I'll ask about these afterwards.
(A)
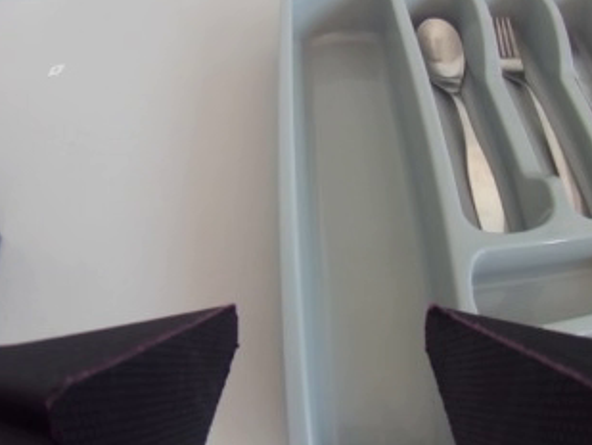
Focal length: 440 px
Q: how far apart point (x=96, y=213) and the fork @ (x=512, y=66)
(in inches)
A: Approx. 13.6 inches.
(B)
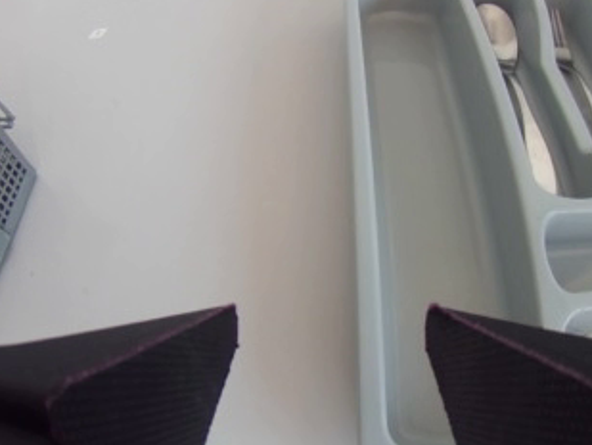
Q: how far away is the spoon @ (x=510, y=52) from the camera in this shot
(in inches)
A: Approx. 11.4 inches.
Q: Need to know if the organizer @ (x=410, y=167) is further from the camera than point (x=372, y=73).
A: No.
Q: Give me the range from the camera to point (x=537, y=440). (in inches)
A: Approx. 2.2 inches.
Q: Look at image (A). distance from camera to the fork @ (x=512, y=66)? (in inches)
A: Approx. 12.1 inches.
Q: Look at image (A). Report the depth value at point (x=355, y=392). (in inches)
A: Approx. 8.6 inches.
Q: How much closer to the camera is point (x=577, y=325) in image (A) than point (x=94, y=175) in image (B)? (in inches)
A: 4.7 inches.
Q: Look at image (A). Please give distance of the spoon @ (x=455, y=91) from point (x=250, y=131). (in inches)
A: Approx. 6.2 inches.
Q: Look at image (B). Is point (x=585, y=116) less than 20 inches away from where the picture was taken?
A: Yes.
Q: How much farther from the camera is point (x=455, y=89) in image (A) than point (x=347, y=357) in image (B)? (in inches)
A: 3.5 inches.
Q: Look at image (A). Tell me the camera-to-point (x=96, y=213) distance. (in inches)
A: Approx. 11.8 inches.
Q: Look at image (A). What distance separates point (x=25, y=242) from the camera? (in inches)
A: Approx. 11.7 inches.
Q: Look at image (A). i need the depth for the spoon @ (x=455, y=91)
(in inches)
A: Approx. 11.8 inches.
